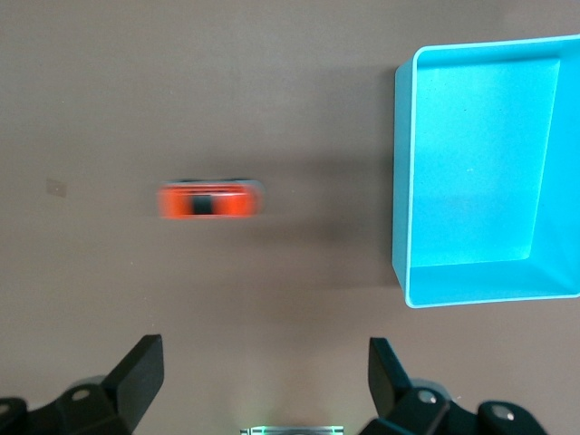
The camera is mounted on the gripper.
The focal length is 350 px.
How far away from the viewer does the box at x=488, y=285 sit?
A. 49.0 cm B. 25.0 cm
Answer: A.
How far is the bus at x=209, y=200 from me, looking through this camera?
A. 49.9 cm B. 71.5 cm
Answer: A.
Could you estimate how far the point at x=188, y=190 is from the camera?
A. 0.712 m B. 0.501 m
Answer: B.
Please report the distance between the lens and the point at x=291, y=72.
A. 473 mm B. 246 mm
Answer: A.
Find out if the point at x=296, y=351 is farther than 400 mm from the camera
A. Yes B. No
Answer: A.
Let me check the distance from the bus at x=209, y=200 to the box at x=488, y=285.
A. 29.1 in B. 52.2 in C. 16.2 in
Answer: C.
